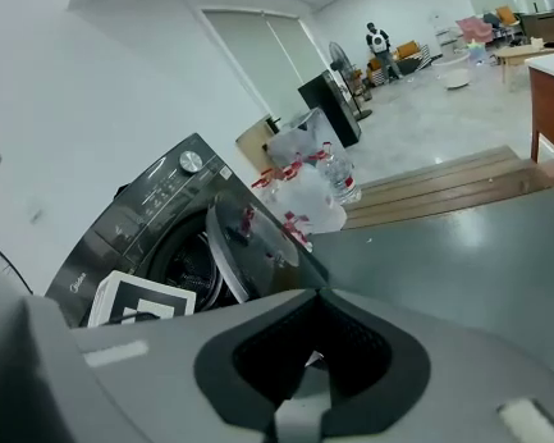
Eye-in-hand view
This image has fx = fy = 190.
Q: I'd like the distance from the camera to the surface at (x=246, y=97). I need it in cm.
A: 177.7 cm
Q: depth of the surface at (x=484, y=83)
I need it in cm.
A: 127.4 cm
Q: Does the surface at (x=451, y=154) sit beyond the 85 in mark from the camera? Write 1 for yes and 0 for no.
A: 0
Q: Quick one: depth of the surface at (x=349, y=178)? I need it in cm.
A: 135.6 cm
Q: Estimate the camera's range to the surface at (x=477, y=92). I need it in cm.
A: 128.6 cm
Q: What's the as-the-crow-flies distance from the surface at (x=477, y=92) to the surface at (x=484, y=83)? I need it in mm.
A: 371 mm
